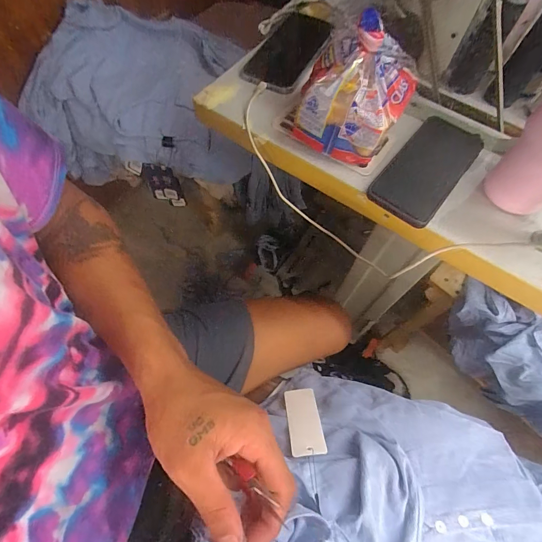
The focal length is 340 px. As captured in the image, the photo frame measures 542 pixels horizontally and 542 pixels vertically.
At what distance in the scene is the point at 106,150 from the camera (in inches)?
32.01

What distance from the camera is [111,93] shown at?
0.733 meters

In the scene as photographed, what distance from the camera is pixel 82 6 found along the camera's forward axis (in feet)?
2.241

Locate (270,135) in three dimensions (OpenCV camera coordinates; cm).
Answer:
(-0.1, -17.4, 44.0)

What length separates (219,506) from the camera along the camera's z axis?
0.750 ft

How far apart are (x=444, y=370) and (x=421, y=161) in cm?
79.0

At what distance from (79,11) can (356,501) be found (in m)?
0.968

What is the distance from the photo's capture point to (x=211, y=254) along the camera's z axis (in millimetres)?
1185

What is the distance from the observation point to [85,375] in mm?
292

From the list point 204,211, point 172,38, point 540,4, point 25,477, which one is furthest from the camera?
point 204,211

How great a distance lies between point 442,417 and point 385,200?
0.322 m

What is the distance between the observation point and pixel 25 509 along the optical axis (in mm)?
227

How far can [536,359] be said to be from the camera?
58.2 centimetres

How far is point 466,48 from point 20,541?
2.241 ft

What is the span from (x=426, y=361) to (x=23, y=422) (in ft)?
3.386

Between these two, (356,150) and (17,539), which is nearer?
(17,539)

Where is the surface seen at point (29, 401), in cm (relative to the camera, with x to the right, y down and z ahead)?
(-14.5, 7.8, 20.6)

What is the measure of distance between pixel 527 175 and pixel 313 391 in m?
0.396

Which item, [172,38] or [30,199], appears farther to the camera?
[172,38]

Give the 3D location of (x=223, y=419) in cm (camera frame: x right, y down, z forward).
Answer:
(-3.4, 10.6, 24.4)

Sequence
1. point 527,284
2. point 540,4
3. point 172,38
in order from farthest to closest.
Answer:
point 172,38
point 540,4
point 527,284

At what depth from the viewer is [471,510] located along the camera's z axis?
16.00 inches

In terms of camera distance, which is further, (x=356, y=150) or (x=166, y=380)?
(x=356, y=150)
